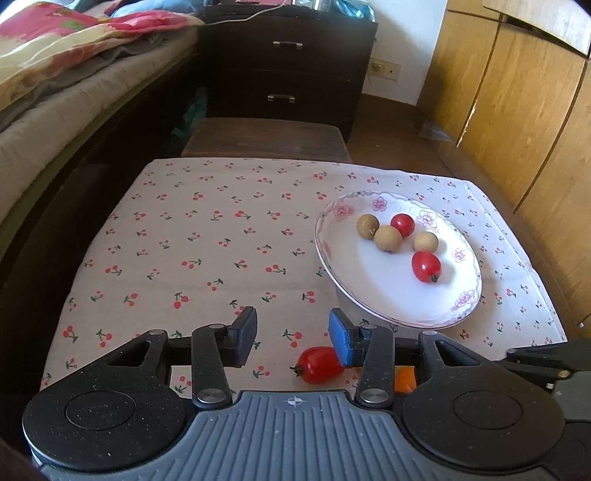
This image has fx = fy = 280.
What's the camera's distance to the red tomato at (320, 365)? 0.181 meters
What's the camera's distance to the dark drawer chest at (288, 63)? 0.740 meters
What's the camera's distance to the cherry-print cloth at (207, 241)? 0.272 meters
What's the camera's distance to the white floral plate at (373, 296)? 0.244 meters
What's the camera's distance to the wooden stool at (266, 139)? 0.440 meters
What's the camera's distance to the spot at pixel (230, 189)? 0.340 meters
